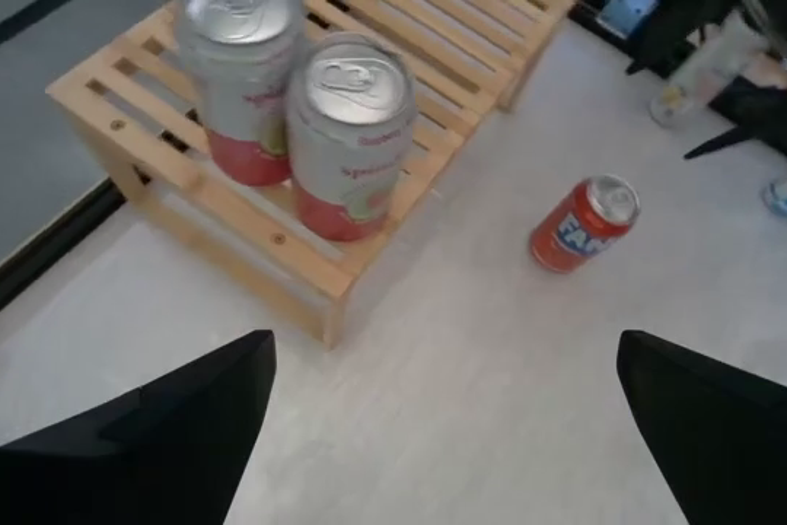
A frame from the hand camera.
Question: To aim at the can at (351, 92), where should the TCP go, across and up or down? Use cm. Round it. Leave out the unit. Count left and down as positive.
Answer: (+3, -6)

